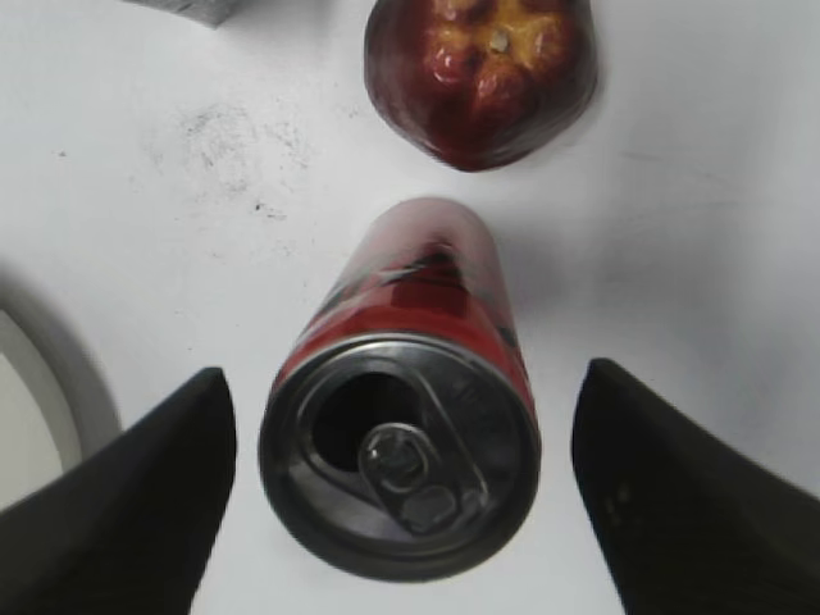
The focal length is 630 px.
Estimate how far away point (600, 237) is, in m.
0.24
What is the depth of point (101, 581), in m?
0.07
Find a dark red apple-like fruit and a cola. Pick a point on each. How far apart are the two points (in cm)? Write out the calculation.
Dark red apple-like fruit: at (481, 71), depth ≈ 16.0 cm
Cola: at (404, 442), depth ≈ 11.8 cm
Offset across the image ≈ 8.6 cm
Depth offset = 16.0 − 11.8 = 4.2 cm
Distance = √(offset across the image² + depth offset²) = √(8.6² + 4.2²) = 9.6 cm
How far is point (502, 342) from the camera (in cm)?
12.3
